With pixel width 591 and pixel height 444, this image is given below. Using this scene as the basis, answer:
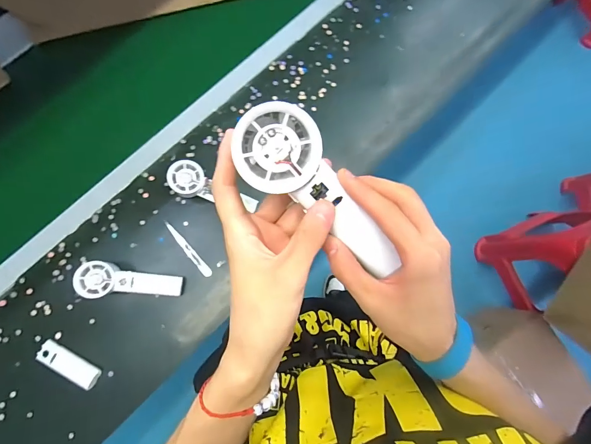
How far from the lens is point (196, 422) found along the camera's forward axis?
253 mm

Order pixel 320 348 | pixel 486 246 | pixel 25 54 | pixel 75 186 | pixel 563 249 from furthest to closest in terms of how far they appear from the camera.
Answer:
pixel 486 246, pixel 563 249, pixel 75 186, pixel 25 54, pixel 320 348

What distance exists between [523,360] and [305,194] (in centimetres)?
108.8

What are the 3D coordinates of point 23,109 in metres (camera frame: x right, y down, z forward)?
(-0.539, -0.224, 0.663)

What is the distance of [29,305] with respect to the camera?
558mm

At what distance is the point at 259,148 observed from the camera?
22.6 cm

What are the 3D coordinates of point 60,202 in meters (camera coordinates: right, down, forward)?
(-0.519, -0.044, 0.738)

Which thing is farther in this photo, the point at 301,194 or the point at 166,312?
the point at 166,312

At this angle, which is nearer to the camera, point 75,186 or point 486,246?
point 75,186

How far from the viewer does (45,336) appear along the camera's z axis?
0.553 meters

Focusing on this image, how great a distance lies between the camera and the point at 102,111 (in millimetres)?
756

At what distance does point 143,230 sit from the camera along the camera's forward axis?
0.600m

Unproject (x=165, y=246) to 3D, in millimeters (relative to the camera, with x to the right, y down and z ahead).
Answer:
(-235, 45, 603)

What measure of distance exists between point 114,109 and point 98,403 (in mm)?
604

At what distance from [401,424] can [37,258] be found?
616 millimetres

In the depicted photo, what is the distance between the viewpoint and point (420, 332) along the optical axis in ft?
0.778

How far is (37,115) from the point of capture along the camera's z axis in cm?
68.3

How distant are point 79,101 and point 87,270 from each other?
0.413 meters

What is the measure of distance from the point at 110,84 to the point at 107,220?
1.124ft

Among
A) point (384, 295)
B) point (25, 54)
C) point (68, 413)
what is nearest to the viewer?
point (384, 295)

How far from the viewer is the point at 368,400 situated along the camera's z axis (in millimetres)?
280

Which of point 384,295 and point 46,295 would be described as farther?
point 46,295

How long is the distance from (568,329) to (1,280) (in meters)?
1.235
